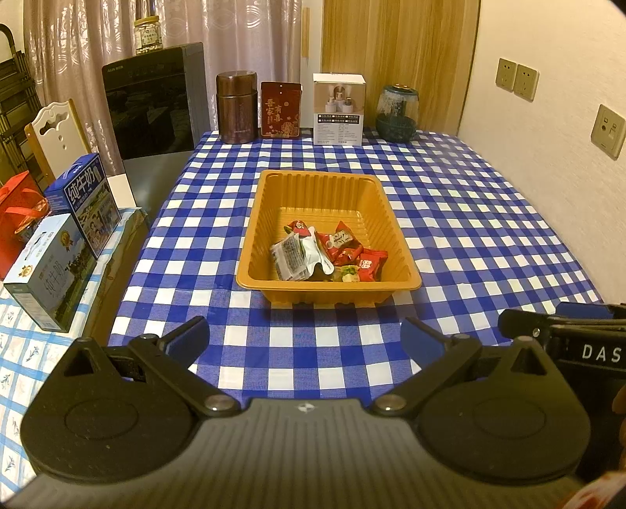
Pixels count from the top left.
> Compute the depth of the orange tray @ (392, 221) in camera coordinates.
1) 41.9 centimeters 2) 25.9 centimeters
1
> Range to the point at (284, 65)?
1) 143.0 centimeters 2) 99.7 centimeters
1
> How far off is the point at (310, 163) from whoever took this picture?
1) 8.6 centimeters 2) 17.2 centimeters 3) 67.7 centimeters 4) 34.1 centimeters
3
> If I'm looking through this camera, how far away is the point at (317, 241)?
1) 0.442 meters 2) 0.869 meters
1
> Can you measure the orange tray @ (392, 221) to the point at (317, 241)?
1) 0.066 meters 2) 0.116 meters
2
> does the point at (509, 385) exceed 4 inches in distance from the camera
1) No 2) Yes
1
